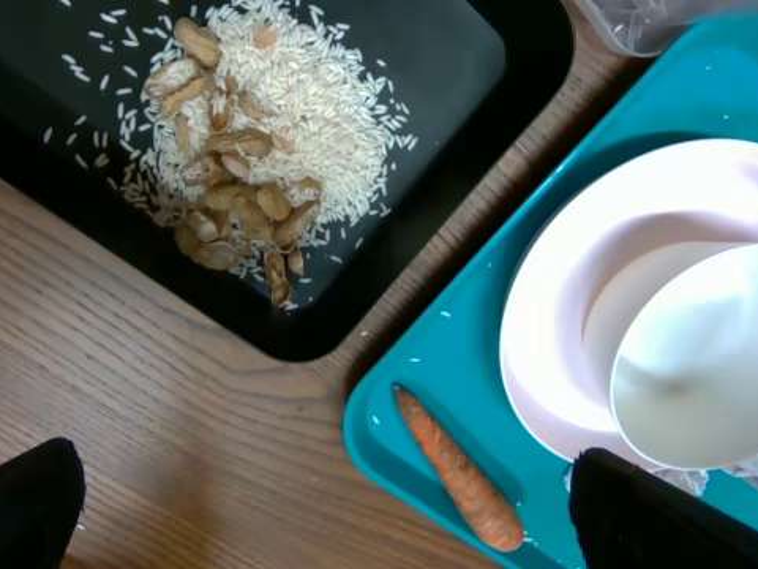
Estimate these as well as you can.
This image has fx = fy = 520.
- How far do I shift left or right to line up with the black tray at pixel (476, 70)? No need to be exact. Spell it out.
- Right: sixty-eight millimetres
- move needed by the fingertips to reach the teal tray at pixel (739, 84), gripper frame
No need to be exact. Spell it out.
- Right: one hundred ninety-nine millimetres, up: fifty-one millimetres, forward: one hundred ninety-four millimetres
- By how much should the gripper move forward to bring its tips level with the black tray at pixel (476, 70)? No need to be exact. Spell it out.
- One hundred eighty-four millimetres
